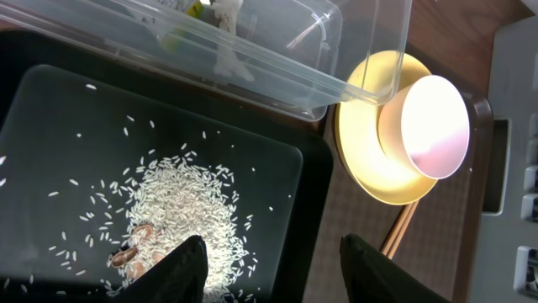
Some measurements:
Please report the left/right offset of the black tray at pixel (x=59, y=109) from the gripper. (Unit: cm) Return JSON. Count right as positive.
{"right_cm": -16.1}
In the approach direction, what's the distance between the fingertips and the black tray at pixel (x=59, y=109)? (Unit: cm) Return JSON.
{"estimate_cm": 12.8}
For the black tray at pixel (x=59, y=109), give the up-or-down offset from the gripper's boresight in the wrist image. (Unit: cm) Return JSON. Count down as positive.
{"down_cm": -1.0}
